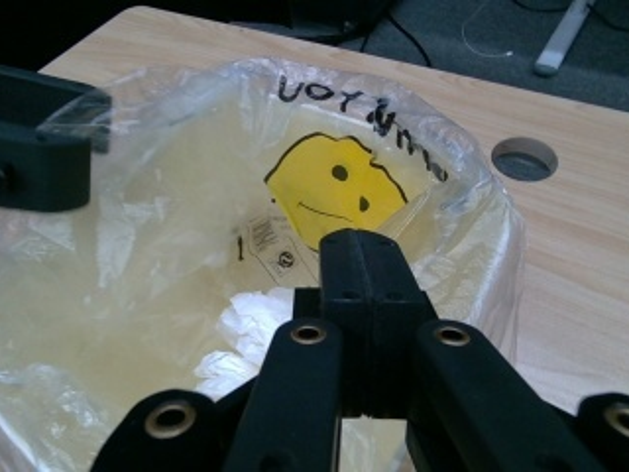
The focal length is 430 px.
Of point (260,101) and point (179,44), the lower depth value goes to point (260,101).
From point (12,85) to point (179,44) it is 409 millimeters.
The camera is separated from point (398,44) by 1560 millimeters.
